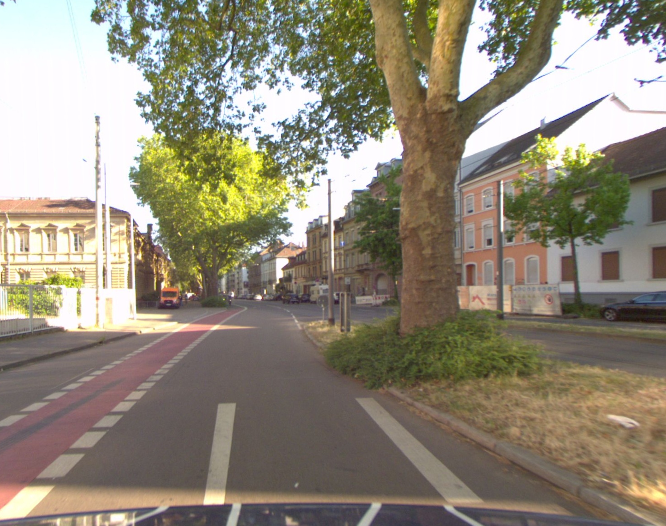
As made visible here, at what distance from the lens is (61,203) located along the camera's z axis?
40540 mm

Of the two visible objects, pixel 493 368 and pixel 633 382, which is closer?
pixel 493 368

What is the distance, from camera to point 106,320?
65.6 feet

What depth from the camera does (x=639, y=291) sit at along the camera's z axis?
95.4ft

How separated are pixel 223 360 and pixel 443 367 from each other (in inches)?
226

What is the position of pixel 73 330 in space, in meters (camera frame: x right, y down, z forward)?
(-11.69, 2.99, 16.25)

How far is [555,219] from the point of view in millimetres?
26405

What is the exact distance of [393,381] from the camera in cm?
670

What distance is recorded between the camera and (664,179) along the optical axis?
28262mm

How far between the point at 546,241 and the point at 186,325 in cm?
2328

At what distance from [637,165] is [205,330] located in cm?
2772

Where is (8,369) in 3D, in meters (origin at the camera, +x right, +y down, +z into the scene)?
(-7.79, 2.54, 8.24)

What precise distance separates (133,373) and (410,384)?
5851 mm

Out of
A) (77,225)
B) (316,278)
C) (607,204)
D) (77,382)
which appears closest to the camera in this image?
(77,382)

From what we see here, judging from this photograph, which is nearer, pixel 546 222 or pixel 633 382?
pixel 633 382

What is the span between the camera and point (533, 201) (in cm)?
3031

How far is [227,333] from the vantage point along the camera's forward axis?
17.1m

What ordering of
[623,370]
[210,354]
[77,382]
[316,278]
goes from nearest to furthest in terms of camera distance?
[77,382] → [623,370] → [210,354] → [316,278]

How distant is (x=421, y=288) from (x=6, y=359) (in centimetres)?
1076

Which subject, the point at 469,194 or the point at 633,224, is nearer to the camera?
the point at 633,224

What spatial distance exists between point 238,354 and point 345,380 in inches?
172

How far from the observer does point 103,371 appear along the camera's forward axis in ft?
28.2

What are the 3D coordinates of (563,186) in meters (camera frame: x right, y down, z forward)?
(11.59, -3.89, 25.89)
